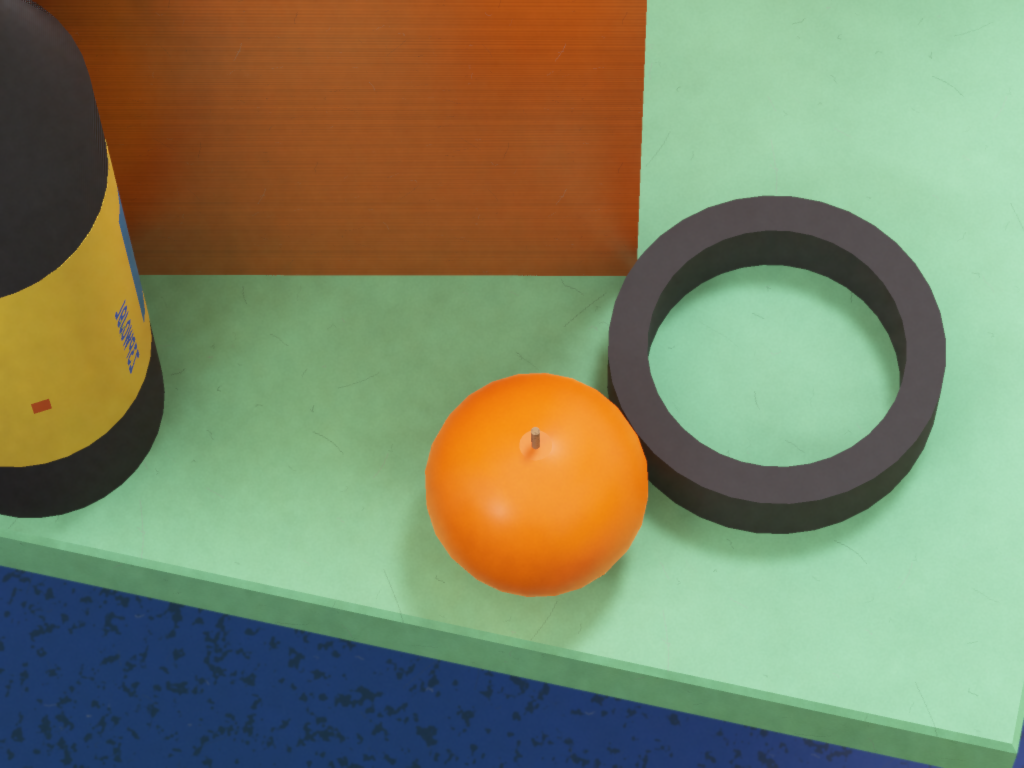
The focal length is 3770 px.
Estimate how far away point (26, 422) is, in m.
1.048
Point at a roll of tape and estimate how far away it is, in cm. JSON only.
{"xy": [814, 250], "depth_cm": 112.7}
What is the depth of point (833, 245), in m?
1.119
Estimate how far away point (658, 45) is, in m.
1.173
